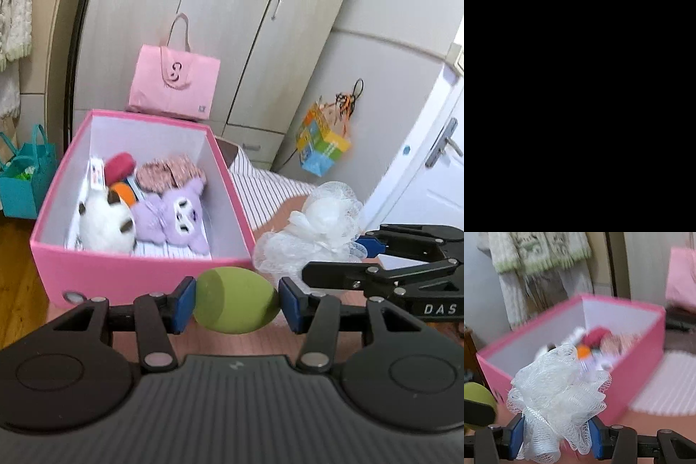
The 3D distance between the spot at pixel (477, 295) and the spot at pixel (555, 240) comes to 0.756 m.
The 3D distance between the spot at pixel (613, 282) and the spot at pixel (598, 329) comes to 0.555 m.
The 3D distance between the spot at pixel (632, 369) and the spot at pixel (640, 236) comes to 0.904 m.
From the lens, the spot at pixel (598, 329) is about 0.472 m away.
The spot at pixel (640, 236) has a depth from the camera of 0.966 m.
The depth at the spot at pixel (632, 369) is 0.314 m.
Between the spot at pixel (477, 295) and the spot at pixel (555, 240), the one more in the foreground is the spot at pixel (555, 240).
